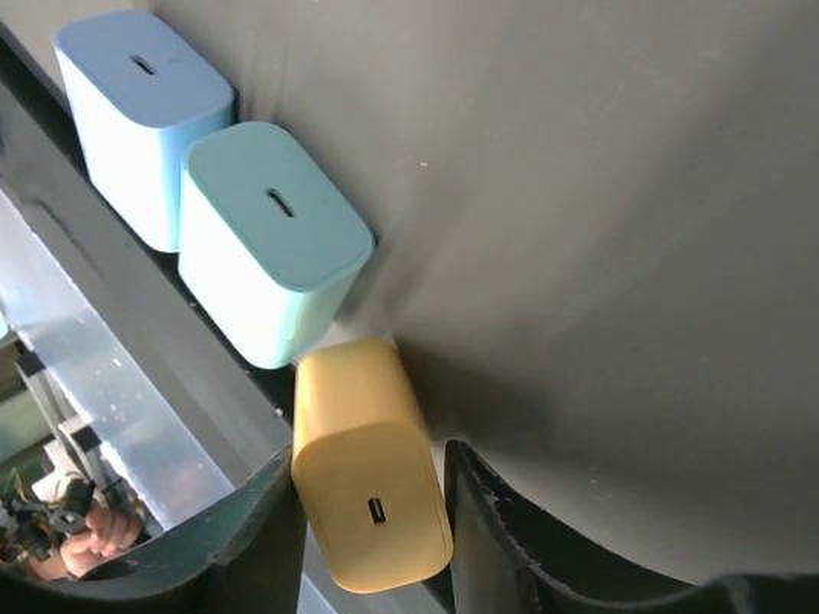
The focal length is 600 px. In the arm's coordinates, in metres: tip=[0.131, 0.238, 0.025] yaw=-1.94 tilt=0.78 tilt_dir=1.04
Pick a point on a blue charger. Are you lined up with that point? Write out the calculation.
Blue charger: pixel (140, 115)
Spot straight below the gripper: (426, 414)
Offset right in the image ≈ -0.067 m
Offset up in the image ≈ 0.067 m
Image right, in the arm's axes = (cos(yaw), sin(yaw)) = (cos(-1.94), sin(-1.94)) = (-0.361, -0.933)
Image up, in the arm's axes = (-sin(yaw), cos(yaw)) = (0.933, -0.361)
Move = offset right × image right + offset up × image up = -0.067 × (-0.361, -0.933) + 0.067 × (0.933, -0.361) = (0.087, 0.038) m
Target = tip + move = (0.131, 0.238) + (0.087, 0.038) = (0.218, 0.276) m
Length of the move = √(0.087² + 0.038²) = 0.095 m
Lined up (within 0.02 m)? 0.095 ≥ 0.02, so no
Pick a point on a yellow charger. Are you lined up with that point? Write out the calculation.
Yellow charger: pixel (363, 476)
Spot straight below the gripper: (426, 414)
Offset right in the image ≈ 0.012 m, ignoring height (the point only appears left of the landing spot because of the viewpoint)
Offset up in the image ≈ 0.017 m, ignoring height (the point only appears below the landing spot because of the viewpoint)
Image right, in the arm's axes = (cos(yaw), sin(yaw)) = (cos(-1.94), sin(-1.94)) = (-0.361, -0.933)
Image up, in the arm's axes = (-sin(yaw), cos(yaw)) = (0.933, -0.361)
Move = offset right × image right + offset up × image up = 0.012 × (-0.361, -0.933) + 0.017 × (0.933, -0.361) = (0.012, -0.017) m
Target = tip + move = (0.131, 0.238) + (0.012, -0.017) = (0.143, 0.221) m
Length of the move = √(0.012² + (-0.017)²) = 0.021 m
Lined up (within 0.02 m)? 0.021 ≥ 0.02, so no
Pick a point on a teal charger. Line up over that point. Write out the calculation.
Teal charger: pixel (273, 236)
Spot straight below the gripper: (426, 414)
Offset right in the image ≈ -0.027 m
Offset up in the image ≈ 0.052 m
Image right, in the arm's axes = (cos(yaw), sin(yaw)) = (cos(-1.94), sin(-1.94)) = (-0.361, -0.933)
Image up, in the arm's axes = (-sin(yaw), cos(yaw)) = (0.933, -0.361)
Move = offset right × image right + offset up × image up = -0.027 × (-0.361, -0.933) + 0.052 × (0.933, -0.361) = (0.058, 0.006) m
Target = tip + move = (0.131, 0.238) + (0.058, 0.006) = (0.189, 0.244) m
Length of the move = √(0.058² + 0.006²) = 0.058 m
Lined up already (within 0.02 m)? 0.058 ≥ 0.02, so no
